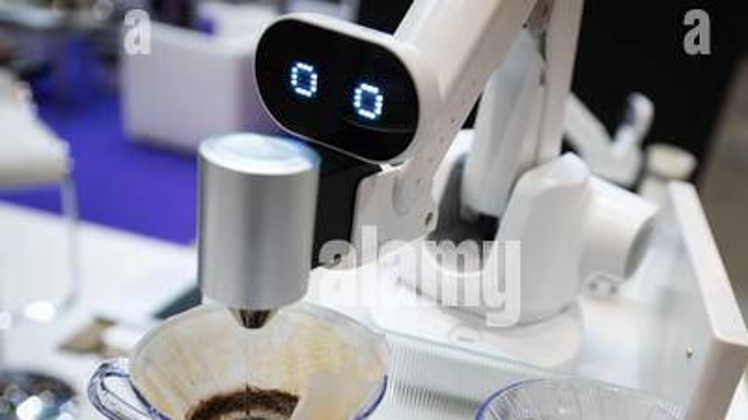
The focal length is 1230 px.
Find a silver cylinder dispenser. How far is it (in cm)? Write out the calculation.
Pixel: (256, 223)
Opposite edges: (252, 327), (258, 135)
Size in pixels = √((258 − 252)² + (327 − 135)²) = 192 px
Actual size ≈ 7.7 cm
Distance = focal length × actual size ÷ size in pixels = 1230 × 7.7 ÷ 192 = 49.3 cm
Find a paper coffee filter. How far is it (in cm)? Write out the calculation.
Pixel: (262, 364)
Opposite edges: (131, 359), (383, 370)
Size in pixels = √((383 − 131)² + (370 − 359)²) = 252 px
Actual size ≈ 12.0 cm
Distance = focal length × actual size ÷ size in pixels = 1230 × 12.0 ÷ 252 = 58.6 cm
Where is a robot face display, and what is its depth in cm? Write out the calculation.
Pixel: (338, 88)
Opposite edges: (260, 43), (416, 133)
Size in pixels = √((416 − 260)² + (133 − 43)²) = 180 px
Actual size ≈ 7.7 cm
Distance = focal length × actual size ÷ size in pixels = 1230 × 7.7 ÷ 180 = 52.6 cm
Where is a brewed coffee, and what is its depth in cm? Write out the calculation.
Pixel: (245, 411)
Opposite edges: (187, 415), (295, 406)
Size in pixels = √((295 − 187)² + (415 − 406)²) = 108 px
Actual size ≈ 5.1 cm
Distance = focal length × actual size ÷ size in pixels = 1230 × 5.1 ÷ 108 = 58.1 cm
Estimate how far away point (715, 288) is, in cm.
65.3
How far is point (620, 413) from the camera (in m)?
0.606
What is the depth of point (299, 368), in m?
0.592
